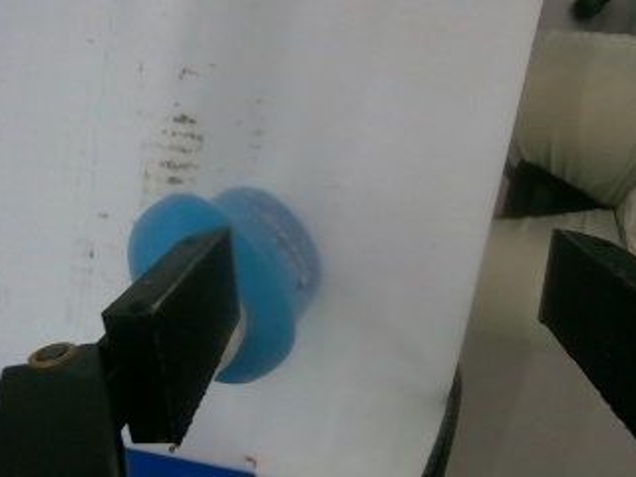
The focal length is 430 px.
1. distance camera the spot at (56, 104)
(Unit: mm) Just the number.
326
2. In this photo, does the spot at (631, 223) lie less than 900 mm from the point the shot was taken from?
yes
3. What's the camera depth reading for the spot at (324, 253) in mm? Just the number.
328
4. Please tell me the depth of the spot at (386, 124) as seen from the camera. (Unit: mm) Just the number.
313
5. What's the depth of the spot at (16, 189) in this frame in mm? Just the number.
336
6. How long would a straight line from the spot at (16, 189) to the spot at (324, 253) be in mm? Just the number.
234
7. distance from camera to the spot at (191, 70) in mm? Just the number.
317
